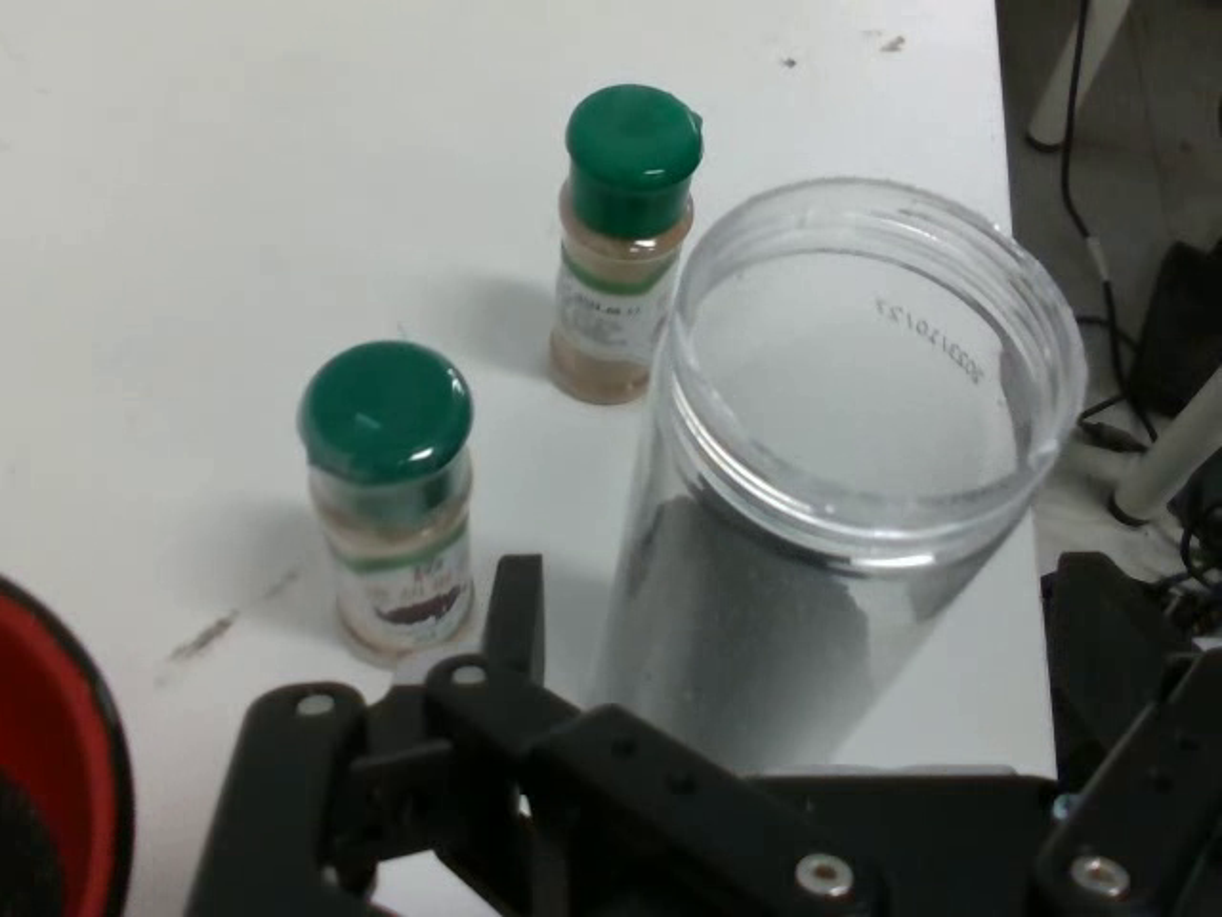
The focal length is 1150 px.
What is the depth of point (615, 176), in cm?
29.4
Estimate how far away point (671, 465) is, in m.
0.18
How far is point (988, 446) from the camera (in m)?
0.17
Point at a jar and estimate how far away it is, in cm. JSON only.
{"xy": [823, 518], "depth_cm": 16.2}
